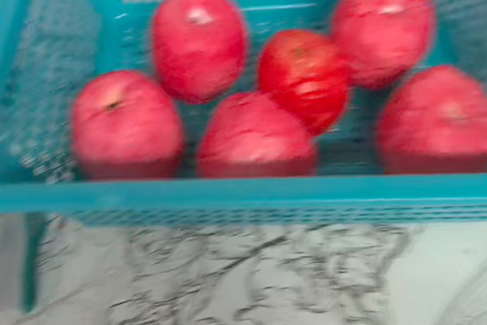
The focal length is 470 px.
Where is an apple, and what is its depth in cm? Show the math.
Position in the image: (302, 77)
Opposite edges: (268, 41), (346, 108)
Size in pixels = √((346 - 268)² + (108 - 41)²) = 103 px
Physical size ≈ 6.6 cm
Distance = focal length × physical size / size in pixels = 470 × 6.6 / 103 = 30.1 cm
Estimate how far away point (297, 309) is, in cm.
28.3
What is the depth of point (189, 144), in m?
0.34
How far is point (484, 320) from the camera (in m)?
0.27
